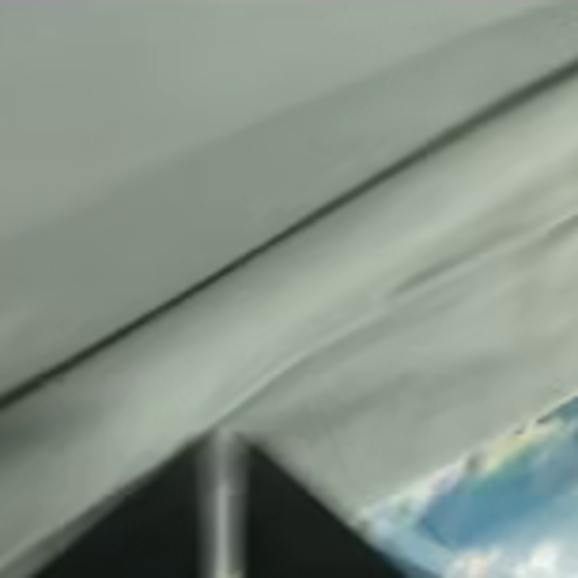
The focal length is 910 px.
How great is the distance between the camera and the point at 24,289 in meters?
0.215

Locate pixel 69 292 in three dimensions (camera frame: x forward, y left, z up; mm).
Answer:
(221, 54, -1)

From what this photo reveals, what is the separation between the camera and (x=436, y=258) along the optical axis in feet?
0.897

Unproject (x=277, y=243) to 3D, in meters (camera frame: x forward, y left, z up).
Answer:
(0.244, 0.003, 0.012)

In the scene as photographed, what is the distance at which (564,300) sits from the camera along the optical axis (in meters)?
0.307

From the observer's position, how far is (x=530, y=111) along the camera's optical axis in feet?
0.887

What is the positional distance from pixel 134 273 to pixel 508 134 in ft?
0.385

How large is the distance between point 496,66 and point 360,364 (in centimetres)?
9.3

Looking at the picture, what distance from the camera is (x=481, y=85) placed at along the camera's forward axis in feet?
0.848

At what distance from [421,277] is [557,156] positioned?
0.056m

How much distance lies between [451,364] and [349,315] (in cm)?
4.6

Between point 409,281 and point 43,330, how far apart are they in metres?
0.109

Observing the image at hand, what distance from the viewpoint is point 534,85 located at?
0.268 metres

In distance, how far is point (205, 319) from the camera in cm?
24.2

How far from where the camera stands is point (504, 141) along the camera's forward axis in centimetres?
26.9

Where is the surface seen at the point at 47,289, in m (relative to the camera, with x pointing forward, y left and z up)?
(0.217, 0.059, 0.000)

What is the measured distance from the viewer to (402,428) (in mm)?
292

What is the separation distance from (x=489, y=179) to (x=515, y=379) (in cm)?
7.5
